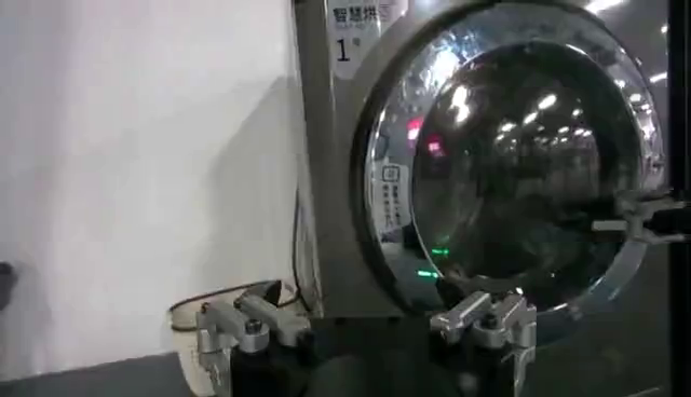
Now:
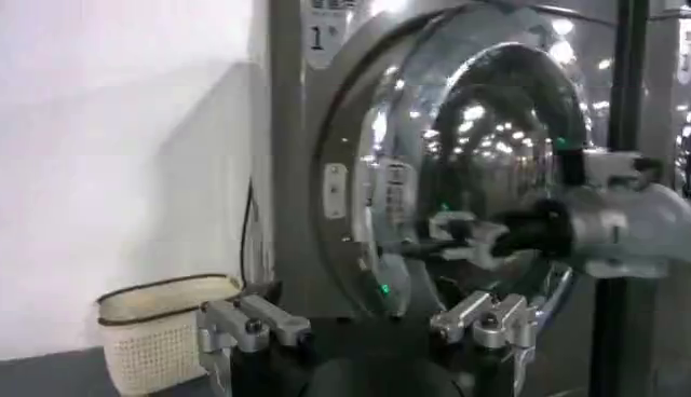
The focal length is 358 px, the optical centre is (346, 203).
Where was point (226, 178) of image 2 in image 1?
[275, 189]
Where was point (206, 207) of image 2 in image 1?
[259, 218]
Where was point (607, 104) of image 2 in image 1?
[665, 75]
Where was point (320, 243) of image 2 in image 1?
[360, 245]
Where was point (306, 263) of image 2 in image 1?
[348, 265]
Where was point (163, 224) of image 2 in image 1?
[222, 236]
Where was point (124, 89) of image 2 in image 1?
[181, 115]
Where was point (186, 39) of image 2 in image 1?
[230, 63]
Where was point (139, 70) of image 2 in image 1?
[192, 97]
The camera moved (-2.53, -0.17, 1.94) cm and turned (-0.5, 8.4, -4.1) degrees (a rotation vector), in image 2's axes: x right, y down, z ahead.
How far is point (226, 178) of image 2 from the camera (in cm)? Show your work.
Match in image 1: (275, 189)
Lens distortion: small
Without the rotation = (275, 189) rotated by (0.5, -8.4, 4.1) degrees = (220, 178)
Parallax in x = 220 - 226 = -6 px, too small to triangulate
Estimated depth: about 125.0 cm
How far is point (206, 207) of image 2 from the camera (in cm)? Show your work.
Match in image 1: (259, 218)
Lens distortion: small
Without the rotation = (259, 218) rotated by (0.5, -8.4, 4.1) degrees = (200, 207)
Parallax in x = 200 - 206 = -6 px, too small to triangulate
Estimated depth: about 123.8 cm
